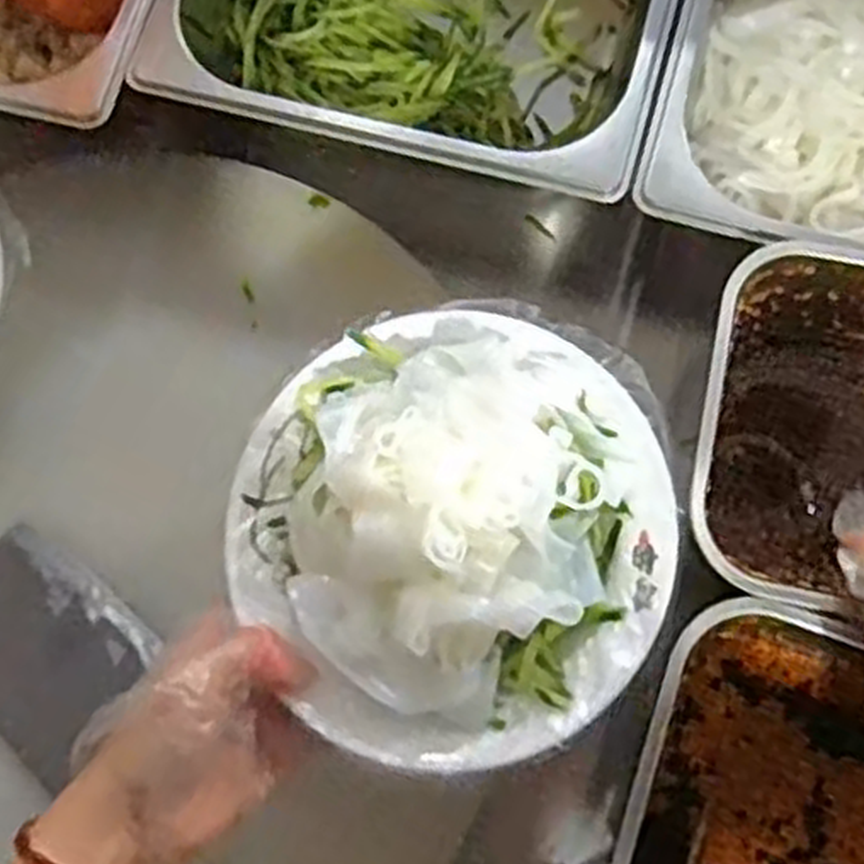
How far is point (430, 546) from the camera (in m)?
0.40
